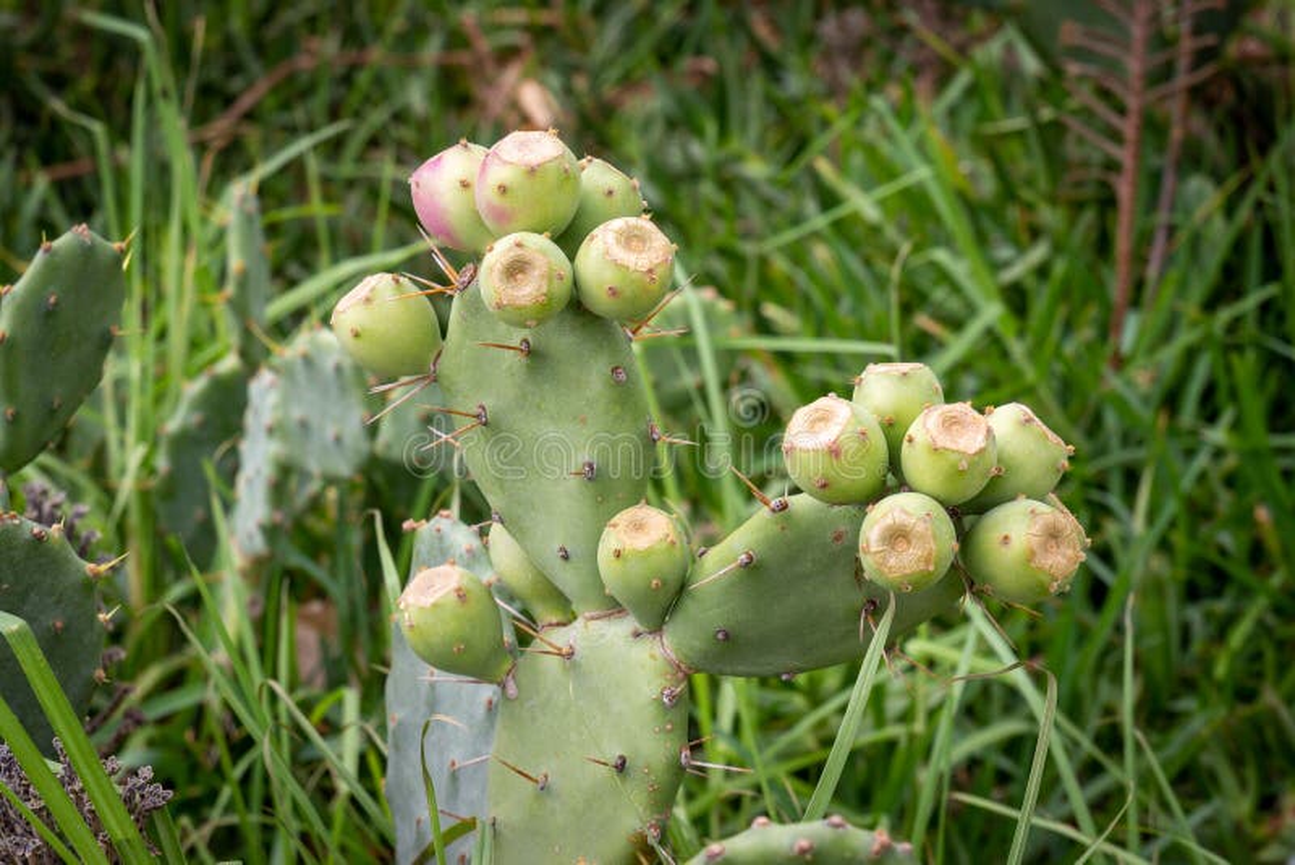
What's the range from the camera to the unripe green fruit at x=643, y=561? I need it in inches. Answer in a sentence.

The distance between the lens and the unripe green fruit at x=643, y=561 is 37.5 in.

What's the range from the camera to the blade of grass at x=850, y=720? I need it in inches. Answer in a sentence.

The distance between the lens and the blade of grass at x=850, y=720 is 38.5 in.

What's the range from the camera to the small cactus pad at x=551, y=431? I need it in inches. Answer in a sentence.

The distance between the lens and the small cactus pad at x=551, y=431 is 39.0 in.

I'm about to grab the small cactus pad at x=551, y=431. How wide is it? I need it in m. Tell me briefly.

The small cactus pad at x=551, y=431 is roughly 0.090 m across.

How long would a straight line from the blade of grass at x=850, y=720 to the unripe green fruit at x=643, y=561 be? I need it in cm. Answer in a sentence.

The segment joining the blade of grass at x=850, y=720 and the unripe green fruit at x=643, y=561 has a length of 12.5 cm.

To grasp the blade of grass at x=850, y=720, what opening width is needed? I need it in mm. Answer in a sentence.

The span of the blade of grass at x=850, y=720 from edge to edge is 9 mm.

